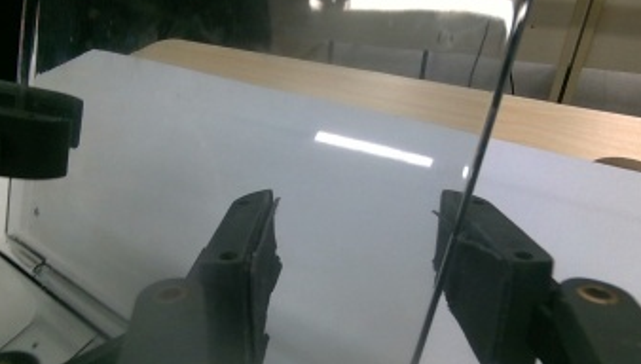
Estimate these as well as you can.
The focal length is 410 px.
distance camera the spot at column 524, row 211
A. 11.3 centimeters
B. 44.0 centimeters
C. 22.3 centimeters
C.
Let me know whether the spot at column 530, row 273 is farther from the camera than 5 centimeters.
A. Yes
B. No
A.
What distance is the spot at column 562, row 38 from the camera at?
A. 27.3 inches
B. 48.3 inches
B.
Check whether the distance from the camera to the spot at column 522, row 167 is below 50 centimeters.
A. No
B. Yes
B.
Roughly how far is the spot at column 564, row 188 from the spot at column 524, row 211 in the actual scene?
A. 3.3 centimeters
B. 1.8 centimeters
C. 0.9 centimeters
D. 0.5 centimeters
A.
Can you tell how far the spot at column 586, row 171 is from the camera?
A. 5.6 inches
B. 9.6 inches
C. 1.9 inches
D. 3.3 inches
B.
